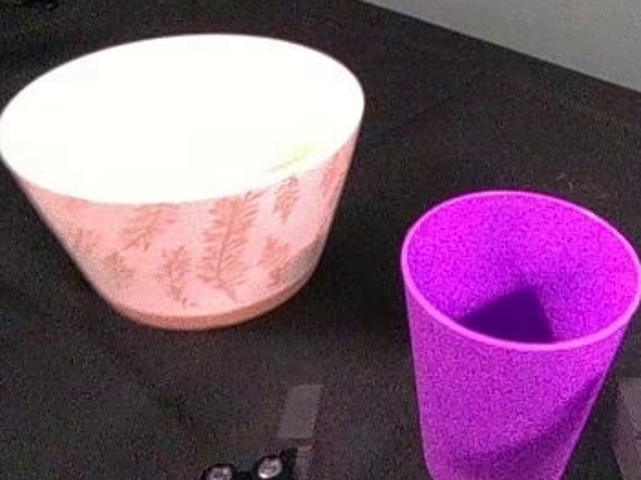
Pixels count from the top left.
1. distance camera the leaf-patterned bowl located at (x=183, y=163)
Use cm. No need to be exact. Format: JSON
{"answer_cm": 34}
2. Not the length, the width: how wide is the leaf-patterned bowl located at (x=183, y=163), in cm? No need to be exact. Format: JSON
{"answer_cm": 11}
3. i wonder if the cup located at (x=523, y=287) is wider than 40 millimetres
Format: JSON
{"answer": true}
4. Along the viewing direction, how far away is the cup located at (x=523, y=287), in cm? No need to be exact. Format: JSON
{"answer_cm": 23}
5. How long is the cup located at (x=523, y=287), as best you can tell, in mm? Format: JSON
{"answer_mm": 93}
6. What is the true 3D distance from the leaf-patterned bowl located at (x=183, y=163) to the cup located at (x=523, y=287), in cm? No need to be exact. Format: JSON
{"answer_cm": 18}
